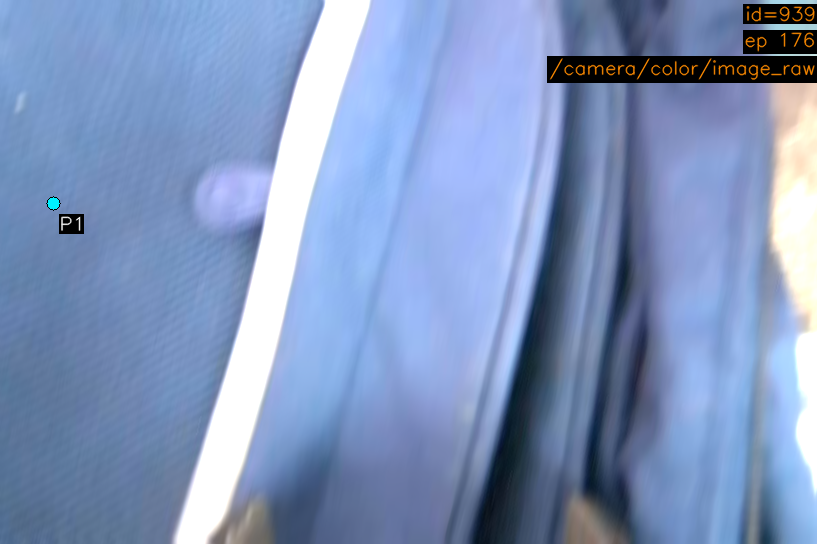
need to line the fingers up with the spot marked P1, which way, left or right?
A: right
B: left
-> B
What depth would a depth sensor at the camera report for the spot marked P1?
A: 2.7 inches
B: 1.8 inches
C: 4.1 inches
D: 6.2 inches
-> C
